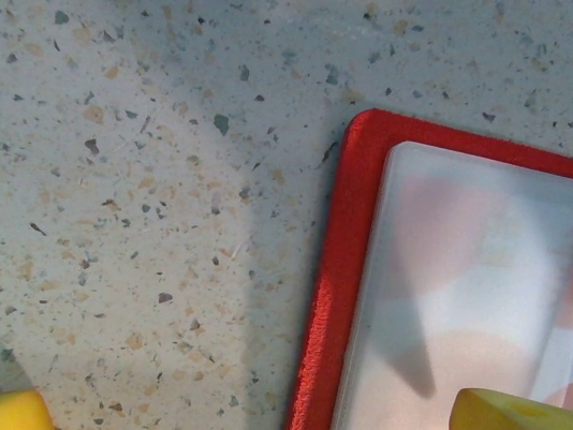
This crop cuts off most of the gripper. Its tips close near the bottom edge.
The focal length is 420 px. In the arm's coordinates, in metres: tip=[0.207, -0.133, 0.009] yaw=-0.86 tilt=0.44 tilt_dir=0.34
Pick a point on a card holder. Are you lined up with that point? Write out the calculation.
Card holder: pixel (323, 322)
Where the gripper would land: (240, 404)
Offset right in the picture ≈ 0.019 m
Offset up in the picture ≈ 0.019 m
Picture right, in the arm's axes = (cos(yaw), sin(yaw)) = (cos(-0.86), sin(-0.86)) = (0.652, -0.758)
Picture up, in the arm's axes = (-sin(yaw), cos(yaw)) = (0.758, 0.652)
Move = offset right × picture right + offset up × picture up = 0.019 × (0.652, -0.758) + 0.019 × (0.758, 0.652) = (0.027, -0.002) m
Goal = tip + move = (0.207, -0.133) + (0.027, -0.002) = (0.234, -0.135) m
Distance to move = √(0.027² + (-0.002)²) = 0.027 m
Lined up (within 0.02 m)? 0.027 ≥ 0.02, so no
